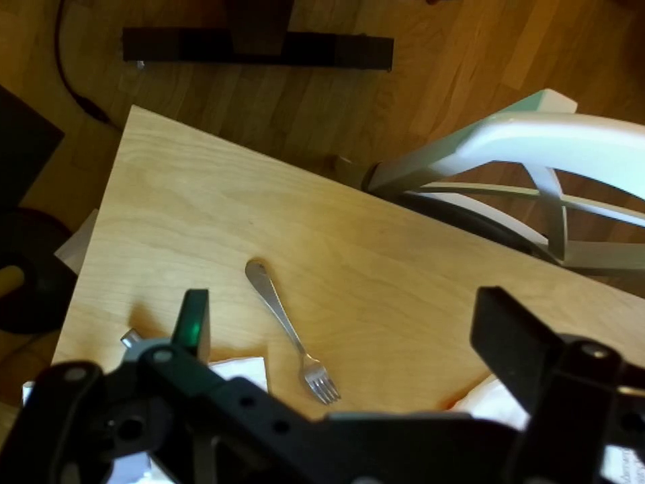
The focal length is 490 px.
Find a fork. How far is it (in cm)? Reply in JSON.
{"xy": [312, 372], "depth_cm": 59.2}
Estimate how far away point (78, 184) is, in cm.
126.3
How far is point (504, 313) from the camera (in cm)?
14.0
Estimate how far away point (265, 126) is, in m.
1.213
